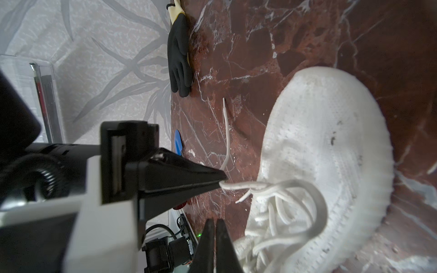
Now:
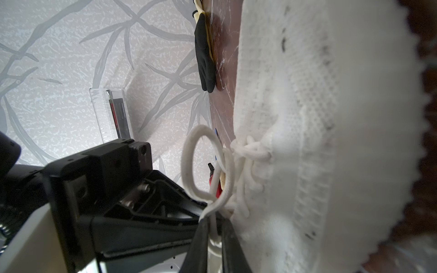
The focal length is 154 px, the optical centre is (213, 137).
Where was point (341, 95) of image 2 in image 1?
[364, 183]
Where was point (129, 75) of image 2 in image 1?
[65, 47]
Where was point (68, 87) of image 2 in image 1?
out of view
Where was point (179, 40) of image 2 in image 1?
[141, 23]
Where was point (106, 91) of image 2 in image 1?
[30, 64]
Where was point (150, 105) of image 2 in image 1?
[93, 91]
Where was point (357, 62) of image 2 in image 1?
[374, 170]
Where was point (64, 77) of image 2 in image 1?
out of view
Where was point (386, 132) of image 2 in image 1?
[378, 204]
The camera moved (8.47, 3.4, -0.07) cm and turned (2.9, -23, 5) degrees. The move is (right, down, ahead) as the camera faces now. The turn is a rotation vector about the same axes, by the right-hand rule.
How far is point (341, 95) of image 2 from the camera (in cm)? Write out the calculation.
Match in image 1: (364, 183)
Lens distortion: small
Corrected for the turn = (364, 183) rotated by (-2.9, 23, -5) degrees = (603, 207)
Parallax in x = 603 - 341 = 262 px
Pixels from centre = 603 - 213 = 390 px
Depth = (focal length * move right - pixels from centre * move ahead) / parallax = (154 * 8.47 - 390 * (-0.07)) / 262 = (1304.38 - (-27.3)) / 262 = 1331.68 / 262 = 5.1 cm
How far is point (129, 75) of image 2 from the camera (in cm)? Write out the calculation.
Match in image 1: (65, 47)
Lens distortion: small, but non-square pixels can throw off triangulation
Estimated depth ≈ 59.1 cm
